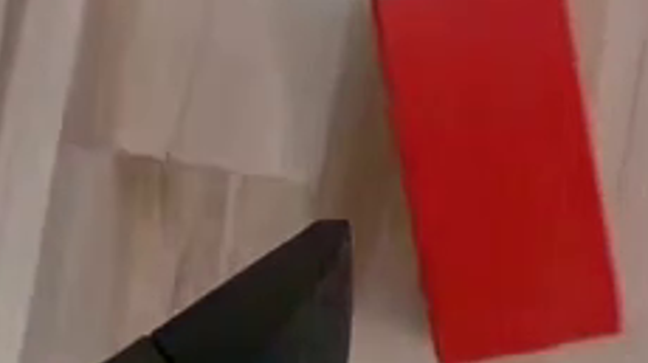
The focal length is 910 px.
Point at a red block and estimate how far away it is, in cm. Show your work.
Location: (474, 29)
Endpoints: (404, 179), (590, 146)
Span in the image = √((590 − 404)² + (179 − 146)²) = 189 px
True span ≈ 2.9 cm
Distance from the camera = focal length × true span / span in the image = 910 × 2.9 / 189 = 14.0 cm
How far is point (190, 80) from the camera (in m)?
0.15
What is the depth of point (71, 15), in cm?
15.1
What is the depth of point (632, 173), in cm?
15.7
